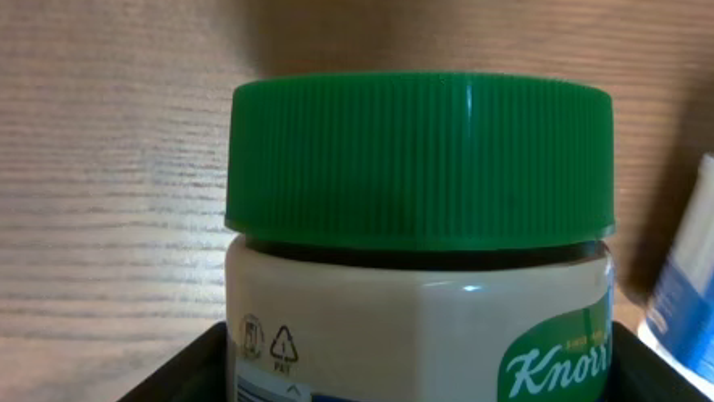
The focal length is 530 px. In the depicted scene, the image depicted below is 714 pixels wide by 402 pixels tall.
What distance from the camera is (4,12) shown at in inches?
6.83

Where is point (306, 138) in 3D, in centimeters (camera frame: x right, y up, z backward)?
(-0.6, 0.8, -6.9)

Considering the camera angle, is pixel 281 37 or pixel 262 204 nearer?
pixel 262 204

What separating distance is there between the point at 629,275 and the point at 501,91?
0.20 meters

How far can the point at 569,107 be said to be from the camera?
0.224ft

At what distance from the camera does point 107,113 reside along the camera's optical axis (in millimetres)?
186

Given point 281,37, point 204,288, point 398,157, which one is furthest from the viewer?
point 204,288

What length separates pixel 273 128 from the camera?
7.3cm

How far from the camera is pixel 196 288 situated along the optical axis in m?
0.21

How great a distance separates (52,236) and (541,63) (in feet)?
0.62

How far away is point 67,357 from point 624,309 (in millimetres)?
235

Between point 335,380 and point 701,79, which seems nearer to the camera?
point 335,380

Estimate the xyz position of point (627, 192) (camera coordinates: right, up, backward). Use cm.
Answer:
(11.7, 0.3, -21.5)

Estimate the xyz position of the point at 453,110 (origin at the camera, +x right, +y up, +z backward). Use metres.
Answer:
(0.012, 0.011, -0.063)

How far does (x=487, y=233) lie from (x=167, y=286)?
0.565 ft

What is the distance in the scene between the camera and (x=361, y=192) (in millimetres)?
66

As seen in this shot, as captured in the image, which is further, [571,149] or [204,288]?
[204,288]

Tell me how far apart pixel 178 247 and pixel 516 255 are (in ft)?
0.53

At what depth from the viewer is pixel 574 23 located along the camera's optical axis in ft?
0.62

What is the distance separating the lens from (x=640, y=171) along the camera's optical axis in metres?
0.21

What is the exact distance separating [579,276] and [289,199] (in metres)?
0.04

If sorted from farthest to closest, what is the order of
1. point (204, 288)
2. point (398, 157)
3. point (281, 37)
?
point (204, 288), point (281, 37), point (398, 157)

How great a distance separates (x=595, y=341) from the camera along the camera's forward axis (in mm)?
71
